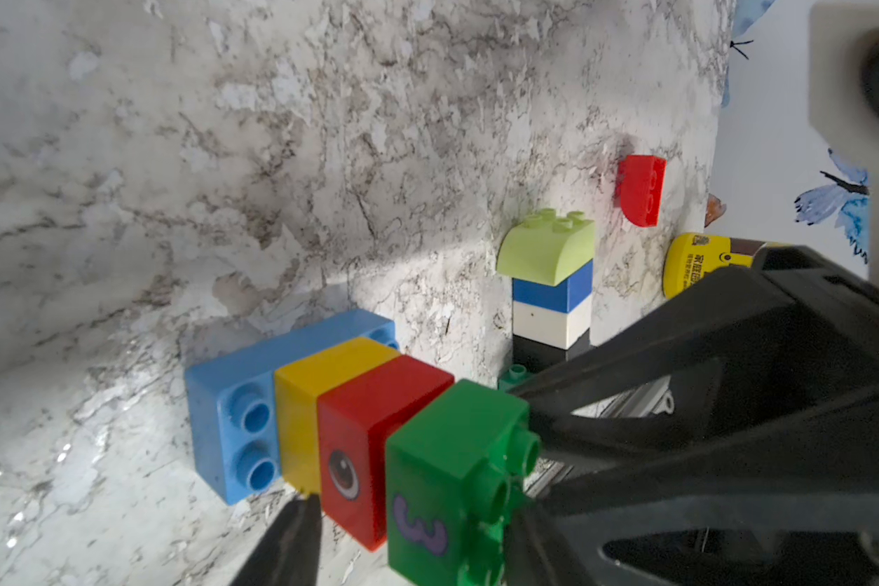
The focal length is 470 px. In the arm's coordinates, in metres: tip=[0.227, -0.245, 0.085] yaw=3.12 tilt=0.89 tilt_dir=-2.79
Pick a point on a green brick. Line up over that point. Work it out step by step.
Green brick: pixel (458, 480)
Spot straight below the gripper: (351, 483)
Error right in the image ~ 0.004 m
Error up in the image ~ 0.010 m
Image right, in the arm's axes = (cos(yaw), sin(yaw)) = (cos(3.12), sin(3.12)) = (-1.000, 0.022)
Image up, in the arm's axes = (-sin(yaw), cos(yaw)) = (-0.022, -1.000)
Move = error right * image right + error up * image up = 0.004 * (-1.000, 0.022) + 0.010 * (-0.022, -1.000) = (-0.004, -0.010) m
Target = tip + move = (0.227, -0.245) + (-0.004, -0.010) = (0.223, -0.255) m
Distance to move = sqrt((-0.004)**2 + (-0.010)**2) = 0.011 m
Lined up to begin with (within 0.02 m)? 0.011 < 0.02, so yes
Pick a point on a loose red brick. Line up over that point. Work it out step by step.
Loose red brick: pixel (641, 188)
Spot straight below the gripper: (351, 483)
Error right in the image ~ 0.305 m
Error up in the image ~ 0.047 m
Image right, in the arm's axes = (cos(yaw), sin(yaw)) = (cos(3.12), sin(3.12)) = (-1.000, 0.022)
Image up, in the arm's axes = (-sin(yaw), cos(yaw)) = (-0.022, -1.000)
Move = error right * image right + error up * image up = 0.305 * (-1.000, 0.022) + 0.047 * (-0.022, -1.000) = (-0.306, -0.040) m
Target = tip + move = (0.227, -0.245) + (-0.306, -0.040) = (-0.079, -0.285) m
Distance to move = sqrt((-0.306)**2 + (-0.040)**2) = 0.309 m
Lined up to begin with (within 0.02 m)? 0.309 >= 0.02, so no
